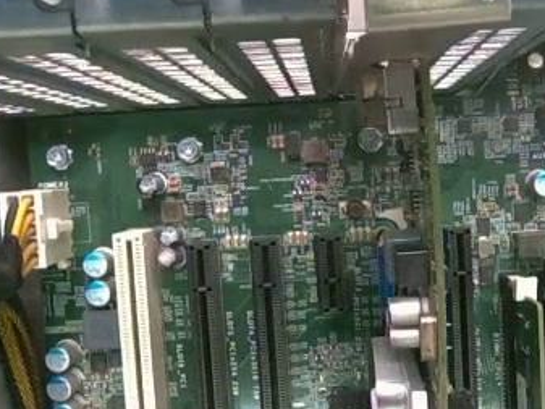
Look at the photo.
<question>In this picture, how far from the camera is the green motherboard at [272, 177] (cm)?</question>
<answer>21.1 cm.</answer>
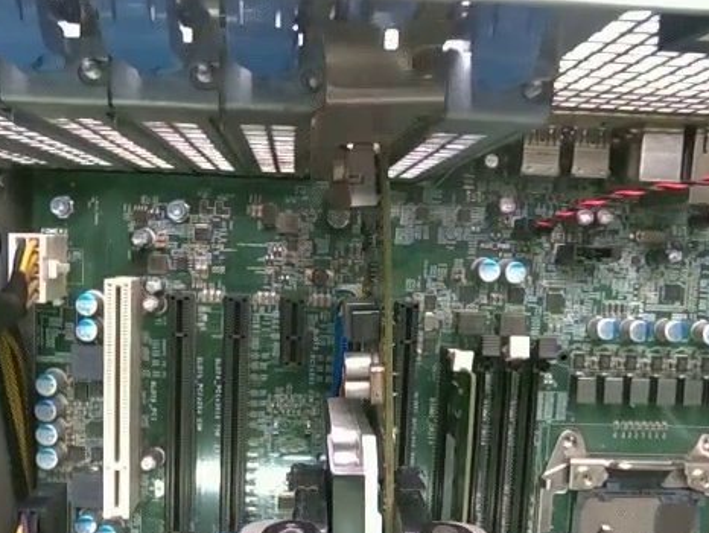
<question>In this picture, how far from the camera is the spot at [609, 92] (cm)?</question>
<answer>17.3 cm.</answer>
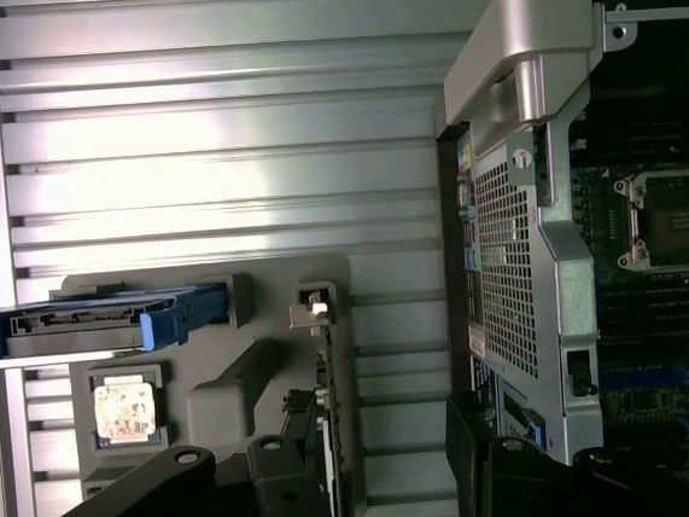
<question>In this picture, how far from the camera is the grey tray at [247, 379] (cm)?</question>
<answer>25.2 cm.</answer>
